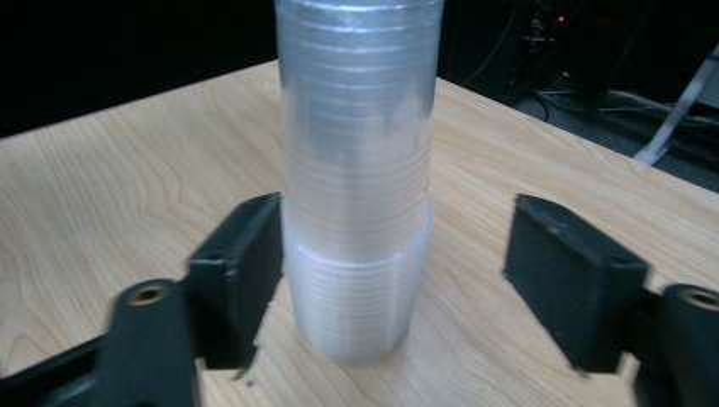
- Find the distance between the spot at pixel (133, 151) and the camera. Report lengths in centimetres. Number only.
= 34.9
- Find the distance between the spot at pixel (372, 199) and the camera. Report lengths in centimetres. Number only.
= 12.9
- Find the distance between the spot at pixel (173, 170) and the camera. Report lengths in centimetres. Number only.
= 32.9
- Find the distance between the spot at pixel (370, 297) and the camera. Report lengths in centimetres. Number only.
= 16.0
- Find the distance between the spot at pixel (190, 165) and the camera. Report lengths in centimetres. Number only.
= 33.5
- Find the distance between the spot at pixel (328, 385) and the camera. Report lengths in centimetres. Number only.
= 19.6
